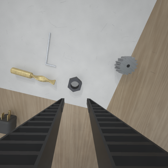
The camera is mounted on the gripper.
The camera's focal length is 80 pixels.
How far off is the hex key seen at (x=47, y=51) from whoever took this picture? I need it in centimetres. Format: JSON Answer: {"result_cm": 14.7}
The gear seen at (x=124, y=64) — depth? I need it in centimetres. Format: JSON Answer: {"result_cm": 15.3}
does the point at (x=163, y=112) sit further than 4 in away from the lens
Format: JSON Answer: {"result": true}
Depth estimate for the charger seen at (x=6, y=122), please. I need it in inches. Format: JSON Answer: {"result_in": 6.4}
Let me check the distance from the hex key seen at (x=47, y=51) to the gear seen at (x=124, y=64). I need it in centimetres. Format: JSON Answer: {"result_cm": 13.8}
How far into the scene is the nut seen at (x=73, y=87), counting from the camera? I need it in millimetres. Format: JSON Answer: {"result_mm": 170}
